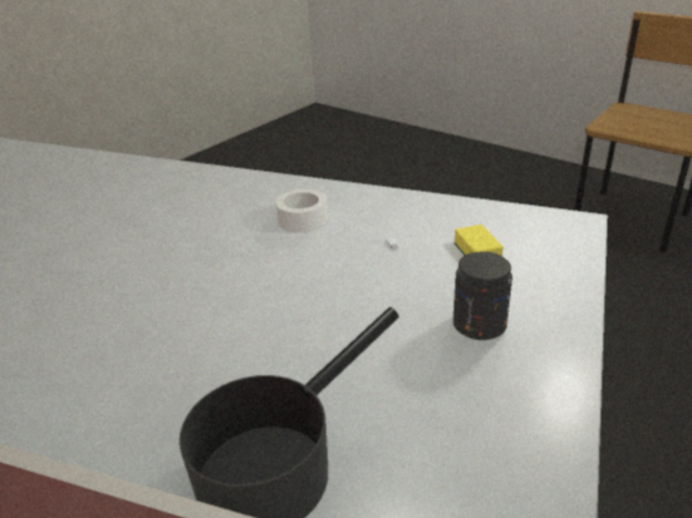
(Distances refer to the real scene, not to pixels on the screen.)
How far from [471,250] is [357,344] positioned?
41.7cm

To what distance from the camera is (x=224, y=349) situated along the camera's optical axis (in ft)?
3.300

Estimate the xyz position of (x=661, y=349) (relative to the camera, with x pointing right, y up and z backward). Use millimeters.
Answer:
(1057, -303, -2036)

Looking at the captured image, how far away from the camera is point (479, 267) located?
3.120 feet

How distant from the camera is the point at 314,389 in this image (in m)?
0.791

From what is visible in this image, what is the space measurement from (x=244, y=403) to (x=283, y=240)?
510mm

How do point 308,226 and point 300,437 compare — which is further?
point 308,226

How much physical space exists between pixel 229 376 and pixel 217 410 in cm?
14.3

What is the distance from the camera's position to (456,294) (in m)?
0.976

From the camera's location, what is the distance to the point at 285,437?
84.1 centimetres

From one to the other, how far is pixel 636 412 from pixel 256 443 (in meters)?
1.402

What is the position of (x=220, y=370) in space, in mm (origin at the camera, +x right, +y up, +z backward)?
(-191, -170, -964)

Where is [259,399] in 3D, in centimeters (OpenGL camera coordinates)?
(-11.4, -18.5, -83.1)

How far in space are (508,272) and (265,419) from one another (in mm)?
414

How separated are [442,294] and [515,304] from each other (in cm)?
12.8

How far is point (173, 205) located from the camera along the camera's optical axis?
4.715ft

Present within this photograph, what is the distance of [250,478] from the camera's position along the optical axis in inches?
31.05

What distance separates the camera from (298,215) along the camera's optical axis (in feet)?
4.211

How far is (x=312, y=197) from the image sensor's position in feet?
4.451
